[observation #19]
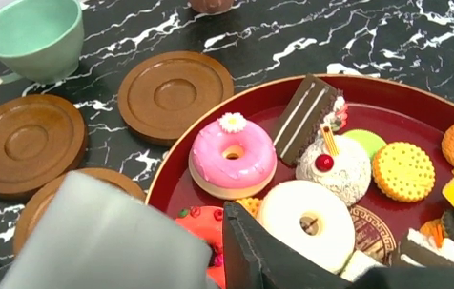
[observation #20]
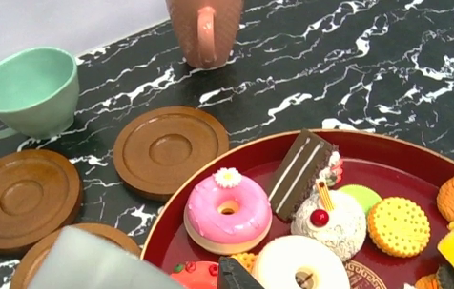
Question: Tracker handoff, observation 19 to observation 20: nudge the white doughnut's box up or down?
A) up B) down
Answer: B) down

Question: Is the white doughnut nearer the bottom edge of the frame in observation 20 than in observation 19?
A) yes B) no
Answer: A) yes

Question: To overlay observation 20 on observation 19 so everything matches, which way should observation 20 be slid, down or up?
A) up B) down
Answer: A) up

